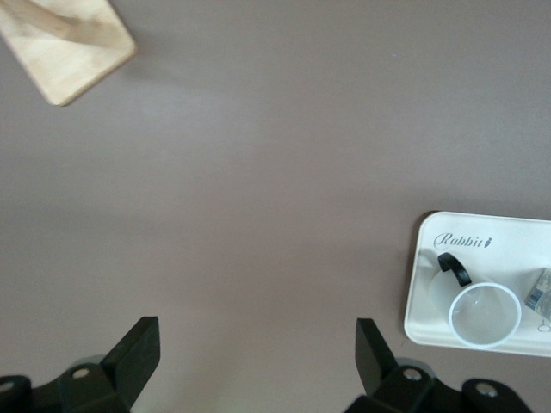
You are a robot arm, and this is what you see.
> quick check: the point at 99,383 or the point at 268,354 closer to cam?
the point at 99,383
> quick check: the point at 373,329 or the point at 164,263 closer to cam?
the point at 373,329
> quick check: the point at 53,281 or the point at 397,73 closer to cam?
the point at 397,73
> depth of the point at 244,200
20.7 inches
